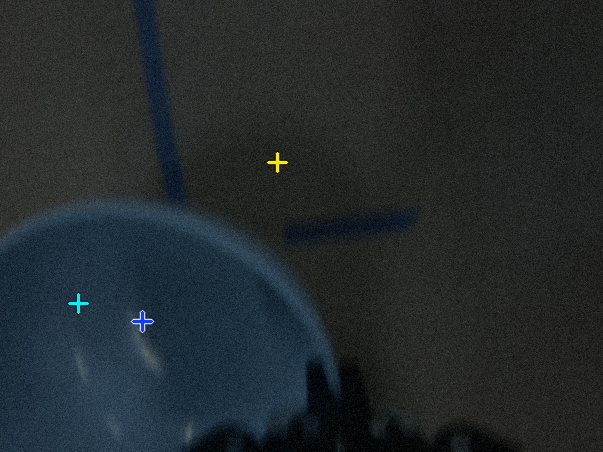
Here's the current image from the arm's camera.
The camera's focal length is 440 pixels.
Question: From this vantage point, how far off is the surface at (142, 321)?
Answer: That's 195 mm.

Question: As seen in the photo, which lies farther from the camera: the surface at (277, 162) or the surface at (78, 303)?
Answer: the surface at (277, 162)

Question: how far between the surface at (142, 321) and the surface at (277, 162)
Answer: My estimate is 102 mm.

